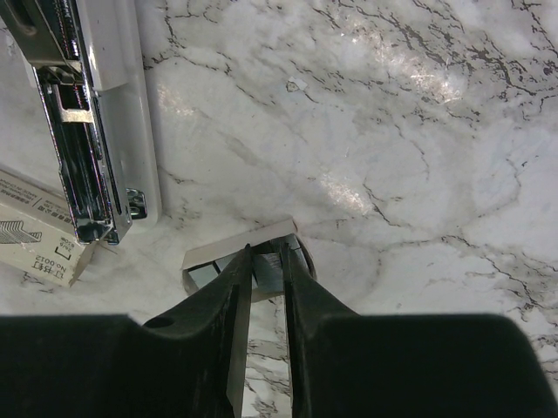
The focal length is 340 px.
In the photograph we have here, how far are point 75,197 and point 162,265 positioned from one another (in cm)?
6.1

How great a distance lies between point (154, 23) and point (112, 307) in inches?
5.51

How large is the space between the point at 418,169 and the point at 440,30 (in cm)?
5.2

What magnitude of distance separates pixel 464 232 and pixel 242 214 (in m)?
0.103

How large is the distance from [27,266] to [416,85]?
17.6 cm

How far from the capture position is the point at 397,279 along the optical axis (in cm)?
17.2

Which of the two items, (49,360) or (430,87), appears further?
(430,87)

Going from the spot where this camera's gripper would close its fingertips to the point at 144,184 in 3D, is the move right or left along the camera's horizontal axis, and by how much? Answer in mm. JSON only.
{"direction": "left", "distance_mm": 49}

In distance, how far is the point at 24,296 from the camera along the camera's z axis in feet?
0.576

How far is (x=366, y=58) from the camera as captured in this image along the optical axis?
123mm

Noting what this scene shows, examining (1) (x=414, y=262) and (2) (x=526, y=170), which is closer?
(2) (x=526, y=170)

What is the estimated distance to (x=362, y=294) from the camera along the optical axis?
0.580 feet

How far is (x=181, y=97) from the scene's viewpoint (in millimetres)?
129

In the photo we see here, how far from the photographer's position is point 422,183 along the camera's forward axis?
0.147 meters

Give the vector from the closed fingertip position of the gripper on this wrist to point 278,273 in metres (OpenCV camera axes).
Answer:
(0.005, 0.008, 0.006)

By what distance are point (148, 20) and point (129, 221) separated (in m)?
0.072

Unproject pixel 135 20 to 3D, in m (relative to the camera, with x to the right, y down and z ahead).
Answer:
(-0.050, -0.065, 0.116)

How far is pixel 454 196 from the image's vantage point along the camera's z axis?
15.0cm

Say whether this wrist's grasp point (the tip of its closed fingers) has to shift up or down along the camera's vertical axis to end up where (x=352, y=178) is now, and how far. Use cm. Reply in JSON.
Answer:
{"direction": "up", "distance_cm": 3.3}

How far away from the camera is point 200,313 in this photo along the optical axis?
79 millimetres

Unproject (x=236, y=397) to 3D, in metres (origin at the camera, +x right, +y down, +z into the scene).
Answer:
(-0.012, 0.050, 0.091)

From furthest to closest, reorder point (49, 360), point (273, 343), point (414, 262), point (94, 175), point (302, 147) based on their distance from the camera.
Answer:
point (273, 343), point (414, 262), point (302, 147), point (94, 175), point (49, 360)

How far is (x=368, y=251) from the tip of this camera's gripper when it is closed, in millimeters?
50

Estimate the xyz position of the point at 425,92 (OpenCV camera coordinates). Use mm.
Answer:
(54, -45, 129)

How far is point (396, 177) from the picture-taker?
14.5 cm

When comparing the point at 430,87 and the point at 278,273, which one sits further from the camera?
the point at 278,273

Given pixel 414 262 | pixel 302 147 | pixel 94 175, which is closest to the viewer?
pixel 94 175
